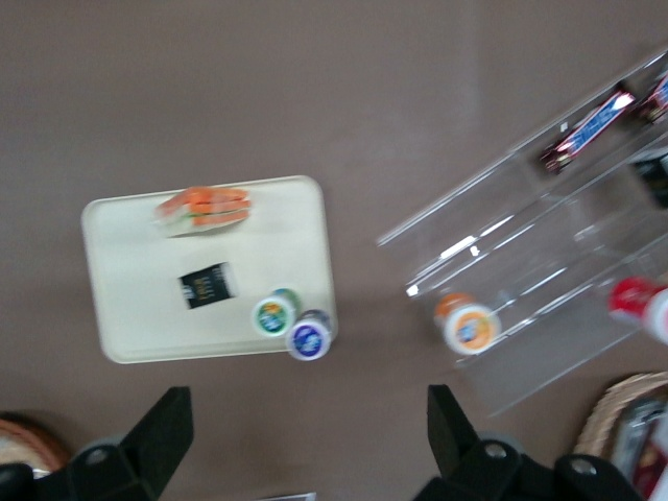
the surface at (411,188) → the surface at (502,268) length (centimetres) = 18.3
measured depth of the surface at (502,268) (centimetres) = 60.4
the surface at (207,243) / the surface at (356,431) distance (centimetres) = 38.3
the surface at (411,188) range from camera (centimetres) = 60.4
